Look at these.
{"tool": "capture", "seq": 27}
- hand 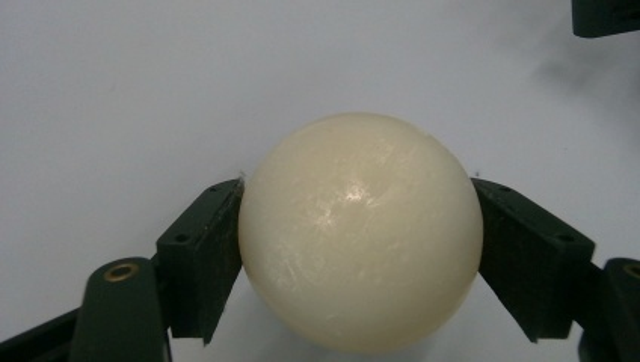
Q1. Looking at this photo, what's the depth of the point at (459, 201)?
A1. ~3.1 inches

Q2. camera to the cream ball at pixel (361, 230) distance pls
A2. ~2.8 inches

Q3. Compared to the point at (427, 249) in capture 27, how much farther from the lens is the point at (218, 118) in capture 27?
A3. ~4.2 inches

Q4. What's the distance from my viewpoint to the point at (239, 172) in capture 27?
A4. ~6.5 inches

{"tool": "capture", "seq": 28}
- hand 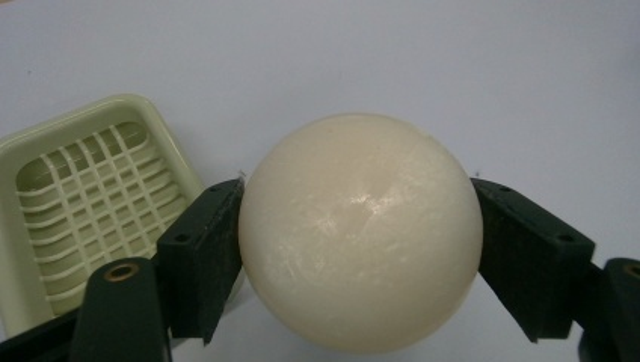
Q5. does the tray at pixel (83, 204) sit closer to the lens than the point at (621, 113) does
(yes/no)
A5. yes

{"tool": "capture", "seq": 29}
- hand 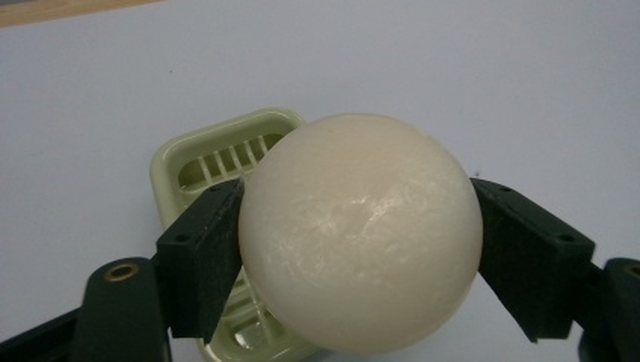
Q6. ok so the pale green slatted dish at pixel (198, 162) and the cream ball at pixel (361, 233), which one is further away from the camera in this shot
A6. the pale green slatted dish

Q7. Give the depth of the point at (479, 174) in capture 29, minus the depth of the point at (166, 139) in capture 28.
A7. 1.7 inches

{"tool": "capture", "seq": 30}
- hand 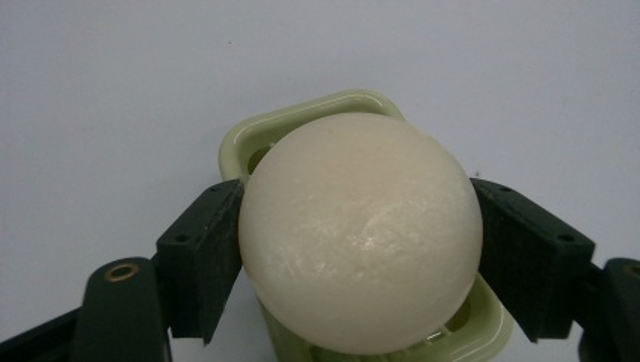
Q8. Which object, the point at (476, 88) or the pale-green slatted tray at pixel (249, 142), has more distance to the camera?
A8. the point at (476, 88)

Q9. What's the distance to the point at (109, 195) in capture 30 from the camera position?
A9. ~6.4 inches

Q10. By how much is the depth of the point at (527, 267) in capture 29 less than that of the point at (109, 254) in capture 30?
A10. 3.0 inches

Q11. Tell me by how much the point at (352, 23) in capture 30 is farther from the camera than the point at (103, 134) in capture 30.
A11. ~1.8 inches

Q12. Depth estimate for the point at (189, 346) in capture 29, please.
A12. ~5.9 inches

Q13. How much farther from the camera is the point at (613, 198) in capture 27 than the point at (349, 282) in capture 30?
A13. 3.4 inches

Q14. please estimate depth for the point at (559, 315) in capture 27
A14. ~2.7 inches

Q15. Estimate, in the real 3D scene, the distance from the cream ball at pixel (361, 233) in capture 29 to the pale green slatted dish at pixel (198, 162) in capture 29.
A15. ~5.2 inches

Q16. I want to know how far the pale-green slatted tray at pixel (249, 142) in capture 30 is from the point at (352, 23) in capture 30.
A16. ~5.1 inches

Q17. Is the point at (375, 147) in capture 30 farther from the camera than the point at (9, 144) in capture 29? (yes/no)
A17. no

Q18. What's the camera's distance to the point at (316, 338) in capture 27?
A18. ~2.9 inches

